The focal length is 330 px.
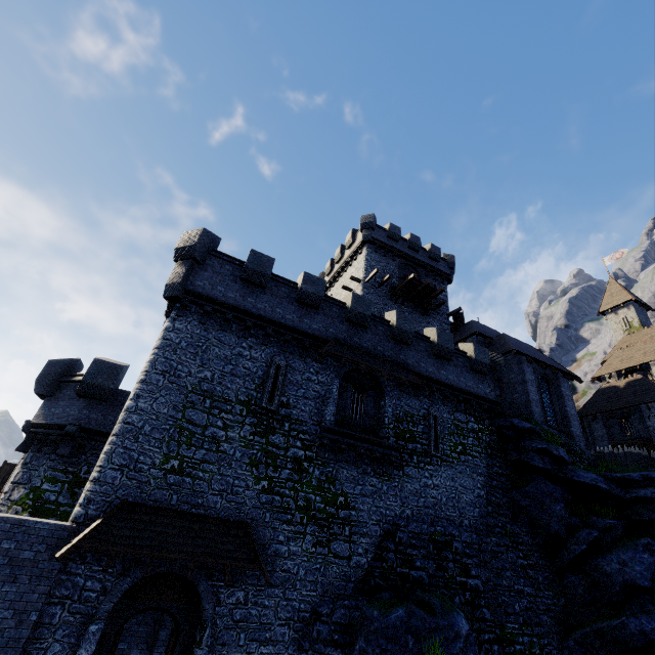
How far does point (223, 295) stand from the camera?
1561 cm

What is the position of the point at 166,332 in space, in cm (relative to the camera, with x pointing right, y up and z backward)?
(-700, -20, -1423)

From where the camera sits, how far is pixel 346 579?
12.9m

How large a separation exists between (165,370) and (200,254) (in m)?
5.77

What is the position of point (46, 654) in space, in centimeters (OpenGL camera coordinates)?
(-767, -893, -895)

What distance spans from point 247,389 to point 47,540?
7.67m

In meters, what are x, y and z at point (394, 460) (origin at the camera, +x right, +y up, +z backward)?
(3.21, -6.34, -15.66)

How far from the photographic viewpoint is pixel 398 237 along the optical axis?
3250cm

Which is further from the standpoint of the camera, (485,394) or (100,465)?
(485,394)

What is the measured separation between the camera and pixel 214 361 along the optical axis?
14.4 meters

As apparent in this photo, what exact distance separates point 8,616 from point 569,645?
21.1 m

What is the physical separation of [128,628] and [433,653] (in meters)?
12.5

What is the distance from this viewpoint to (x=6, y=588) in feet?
29.8

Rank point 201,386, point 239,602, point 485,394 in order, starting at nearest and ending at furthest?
point 239,602 → point 201,386 → point 485,394

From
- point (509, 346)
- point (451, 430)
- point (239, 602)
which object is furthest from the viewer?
point (509, 346)

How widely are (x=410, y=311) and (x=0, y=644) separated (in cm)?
2838

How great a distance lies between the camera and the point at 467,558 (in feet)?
49.3

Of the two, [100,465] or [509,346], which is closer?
[100,465]

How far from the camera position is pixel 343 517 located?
13.9 metres

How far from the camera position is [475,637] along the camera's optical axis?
13.1 meters

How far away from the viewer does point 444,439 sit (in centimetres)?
1802

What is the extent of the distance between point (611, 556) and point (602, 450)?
8889mm

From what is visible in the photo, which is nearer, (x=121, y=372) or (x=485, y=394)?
(x=121, y=372)
